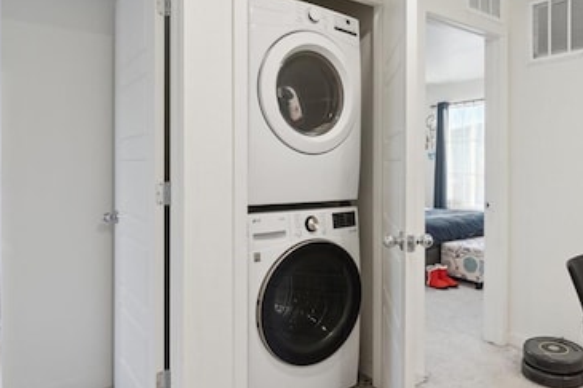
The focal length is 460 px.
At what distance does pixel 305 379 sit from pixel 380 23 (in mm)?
1773

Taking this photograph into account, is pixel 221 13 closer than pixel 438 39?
Yes

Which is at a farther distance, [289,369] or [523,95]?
[523,95]

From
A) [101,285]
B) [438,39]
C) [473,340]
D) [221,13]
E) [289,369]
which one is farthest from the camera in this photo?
[438,39]

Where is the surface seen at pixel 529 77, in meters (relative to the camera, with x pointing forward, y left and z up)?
(2.76, -1.53, 0.75)

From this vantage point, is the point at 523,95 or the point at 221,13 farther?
the point at 523,95

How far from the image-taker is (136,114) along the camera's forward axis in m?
2.06

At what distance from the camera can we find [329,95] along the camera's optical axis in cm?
223

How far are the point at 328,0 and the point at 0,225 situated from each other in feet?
6.62

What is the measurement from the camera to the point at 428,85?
7.00 m

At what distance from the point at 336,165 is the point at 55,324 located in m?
1.61

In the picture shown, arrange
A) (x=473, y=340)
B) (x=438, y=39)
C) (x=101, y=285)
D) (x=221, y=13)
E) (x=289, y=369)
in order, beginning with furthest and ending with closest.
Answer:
(x=438, y=39) → (x=473, y=340) → (x=101, y=285) → (x=289, y=369) → (x=221, y=13)

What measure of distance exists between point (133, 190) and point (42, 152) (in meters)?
0.63

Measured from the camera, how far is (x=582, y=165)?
2537mm

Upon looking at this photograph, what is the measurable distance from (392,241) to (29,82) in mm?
1926

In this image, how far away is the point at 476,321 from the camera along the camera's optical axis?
136 inches

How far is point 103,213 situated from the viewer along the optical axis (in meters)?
2.52

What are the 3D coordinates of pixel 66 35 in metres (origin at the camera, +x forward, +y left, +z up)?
(2.39, 1.12, 0.80)

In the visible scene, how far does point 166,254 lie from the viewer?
189 centimetres

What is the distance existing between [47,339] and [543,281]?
279 cm

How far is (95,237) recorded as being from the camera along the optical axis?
2511mm

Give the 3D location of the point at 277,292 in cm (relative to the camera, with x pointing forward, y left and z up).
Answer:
(207, 5, -43)

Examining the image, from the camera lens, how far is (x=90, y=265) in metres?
2.51
